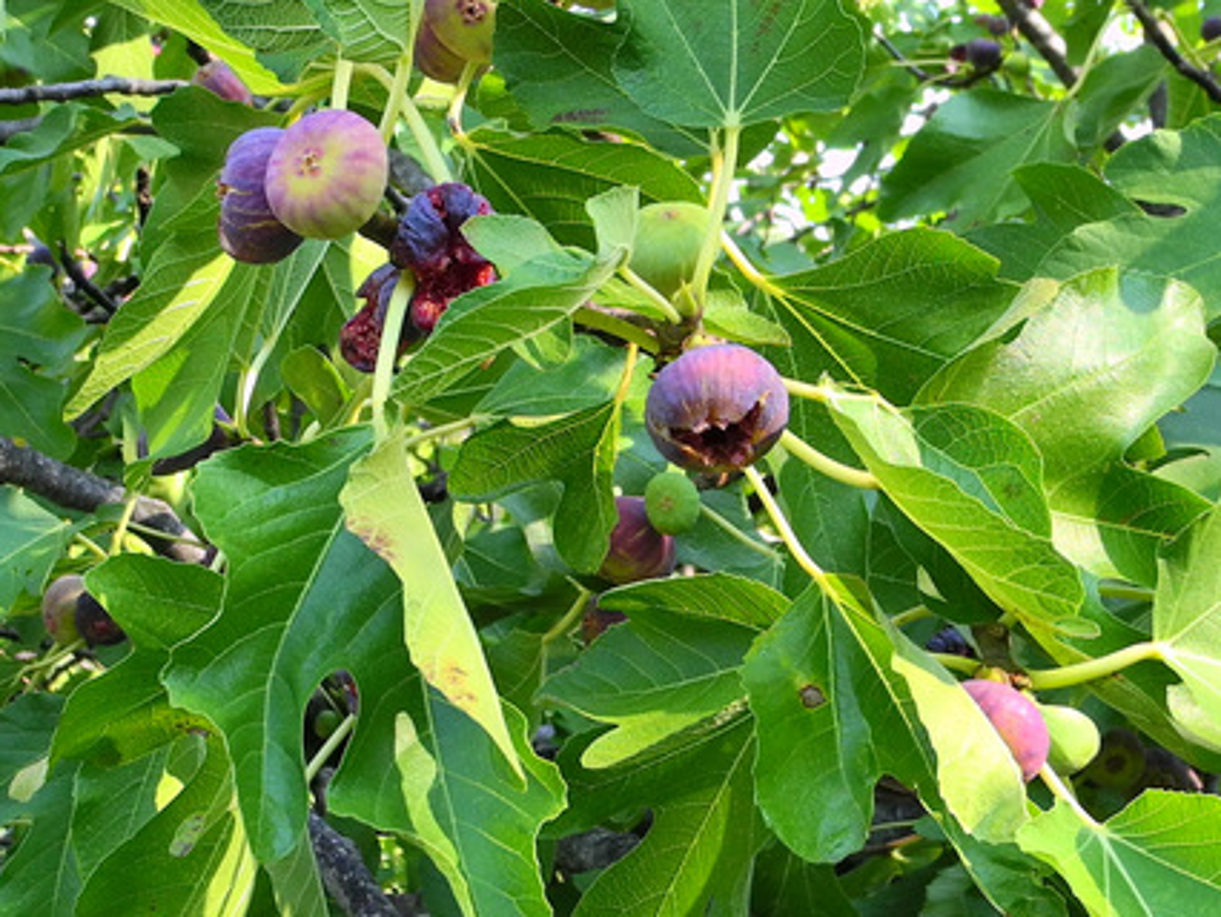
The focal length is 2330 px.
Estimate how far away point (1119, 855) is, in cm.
70.7
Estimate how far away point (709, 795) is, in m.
0.85
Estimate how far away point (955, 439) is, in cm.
71.0
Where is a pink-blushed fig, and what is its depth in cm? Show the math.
Location: (717, 411)
Opposite edges: (646, 428), (786, 391)
Size in the image = √((786 − 646)² + (428 − 391)²) = 145 px
Physical size ≈ 4.3 cm
Distance = focal length × physical size ÷ size in the image = 2330 × 4.3 ÷ 145 = 69.1 cm
